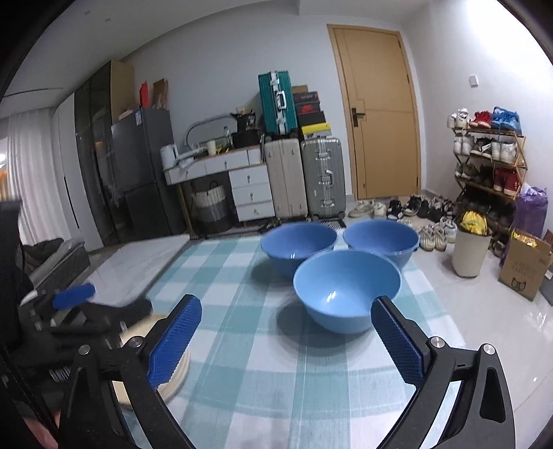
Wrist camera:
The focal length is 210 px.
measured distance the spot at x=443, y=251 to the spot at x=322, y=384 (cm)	138.7
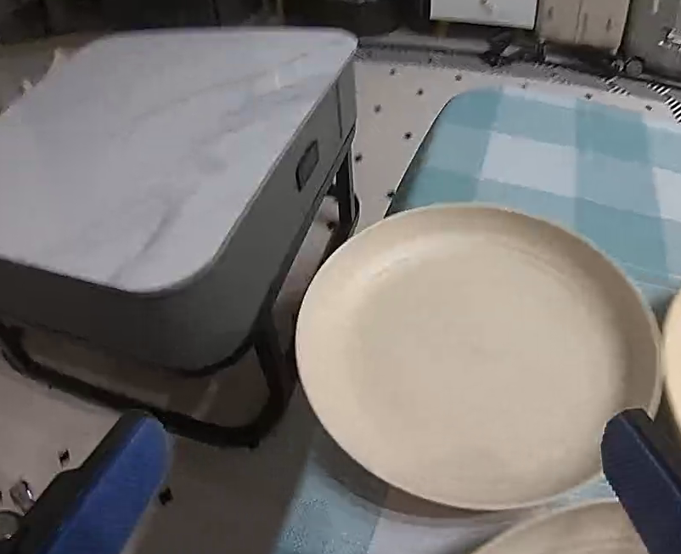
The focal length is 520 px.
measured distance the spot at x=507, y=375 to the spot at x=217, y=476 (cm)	54.1
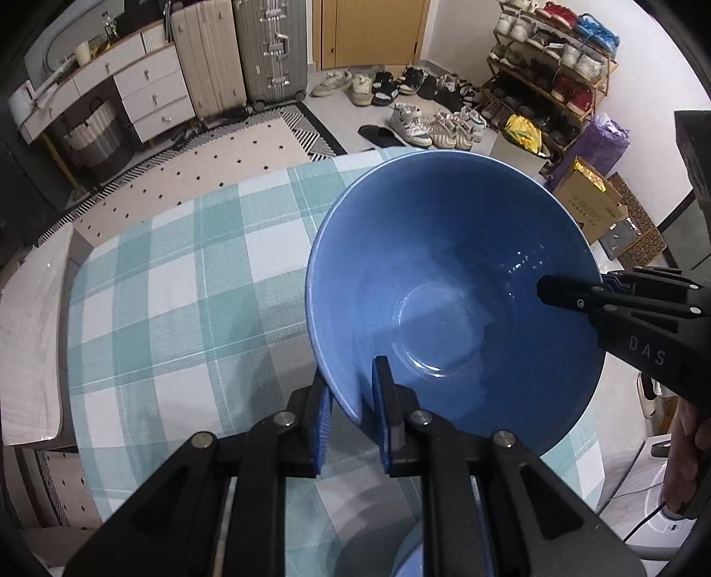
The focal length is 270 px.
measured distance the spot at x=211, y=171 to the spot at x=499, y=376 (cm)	125.2
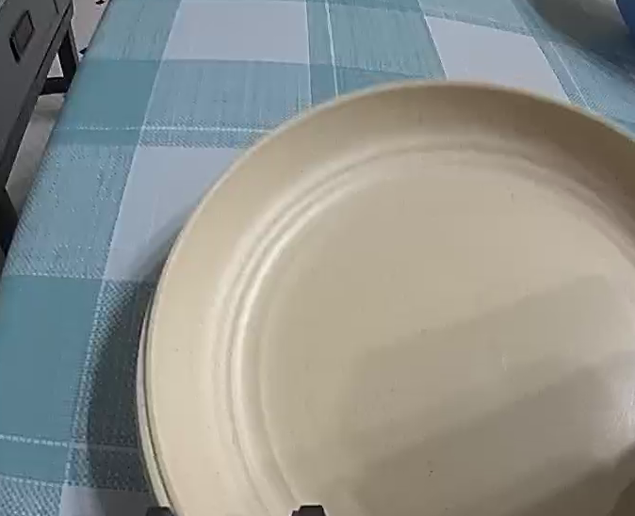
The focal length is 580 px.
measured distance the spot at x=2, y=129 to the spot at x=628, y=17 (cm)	60.1
